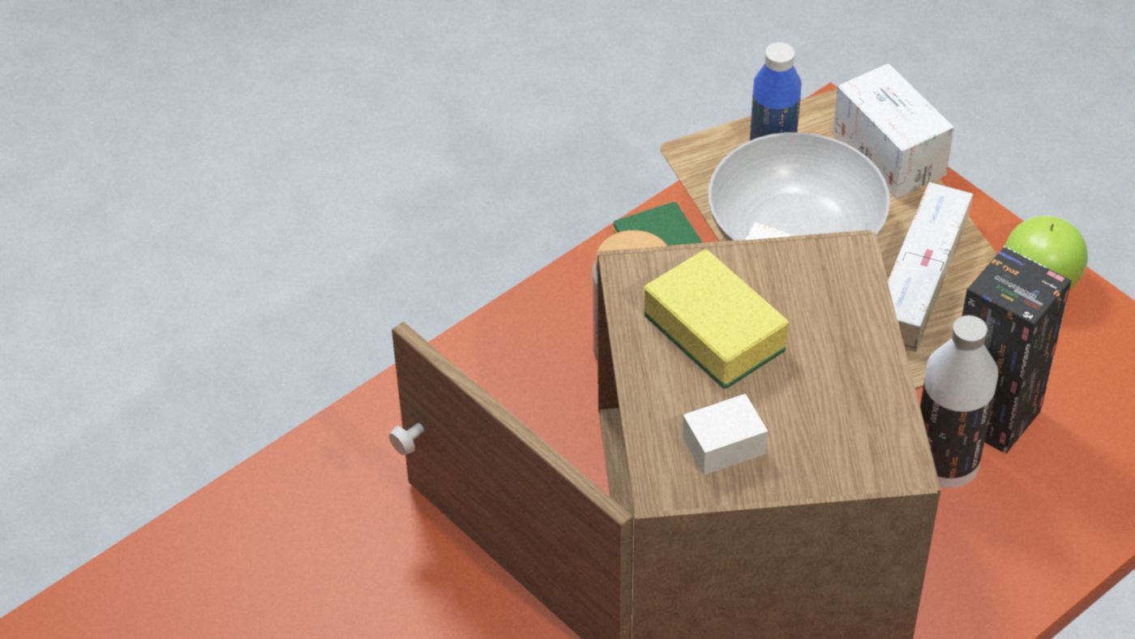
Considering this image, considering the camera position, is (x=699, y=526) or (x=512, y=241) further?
(x=512, y=241)

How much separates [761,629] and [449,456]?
320 millimetres

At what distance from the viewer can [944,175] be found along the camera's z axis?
241.9cm

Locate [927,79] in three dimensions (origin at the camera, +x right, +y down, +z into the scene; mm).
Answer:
(621, -413, 3888)

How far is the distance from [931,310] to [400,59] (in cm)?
183.3

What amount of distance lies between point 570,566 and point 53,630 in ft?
1.59

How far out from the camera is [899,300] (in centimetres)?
225.1

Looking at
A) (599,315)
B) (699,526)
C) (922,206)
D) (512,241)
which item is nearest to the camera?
(699,526)

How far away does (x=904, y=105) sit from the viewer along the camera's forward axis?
94.01 inches

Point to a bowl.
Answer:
[797, 187]

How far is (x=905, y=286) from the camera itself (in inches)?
89.09

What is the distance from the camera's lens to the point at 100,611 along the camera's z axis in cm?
207.1

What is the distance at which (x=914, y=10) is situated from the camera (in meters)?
4.00

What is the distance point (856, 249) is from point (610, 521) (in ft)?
1.22

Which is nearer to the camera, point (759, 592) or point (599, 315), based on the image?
point (759, 592)

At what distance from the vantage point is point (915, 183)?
2.40 m

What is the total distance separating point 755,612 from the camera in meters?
1.97

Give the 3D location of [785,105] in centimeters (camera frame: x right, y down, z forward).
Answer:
(22.9, -22.4, 236.8)
